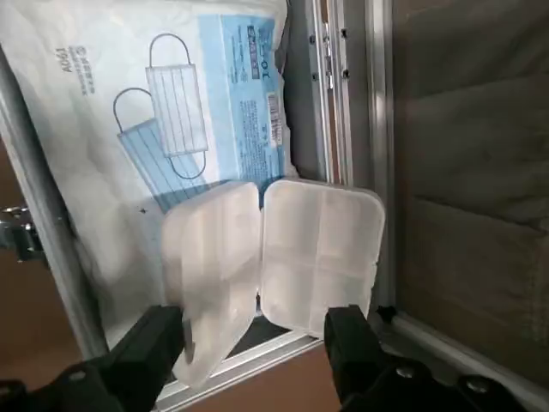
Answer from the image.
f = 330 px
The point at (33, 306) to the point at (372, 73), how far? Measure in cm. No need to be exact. 30 centimetres
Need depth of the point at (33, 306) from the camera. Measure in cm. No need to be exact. 26 centimetres
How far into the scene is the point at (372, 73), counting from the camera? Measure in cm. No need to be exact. 20 centimetres
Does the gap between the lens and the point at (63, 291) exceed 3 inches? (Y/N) Y
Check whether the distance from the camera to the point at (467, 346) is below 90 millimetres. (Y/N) N
